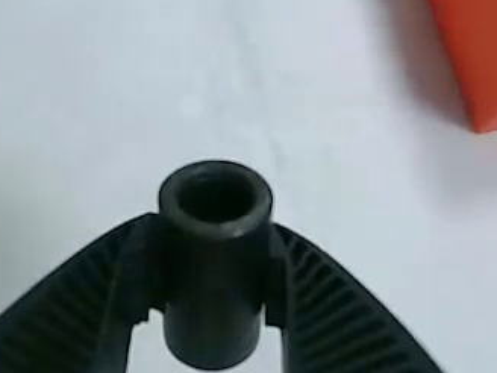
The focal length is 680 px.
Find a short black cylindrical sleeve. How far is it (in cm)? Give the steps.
Position in the image: (215, 313)
Opposite edges: (214, 160), (222, 368)
Apparent span = sqrt((222 - 214)^2 + (368 - 160)^2) = 208 px
Physical span: about 4.3 cm
Depth = focal length * physical span / apparent span = 680 * 4.3 / 208 = 14.1 cm
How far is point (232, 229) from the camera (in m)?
0.119
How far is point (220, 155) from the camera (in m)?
0.234
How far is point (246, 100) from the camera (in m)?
0.240
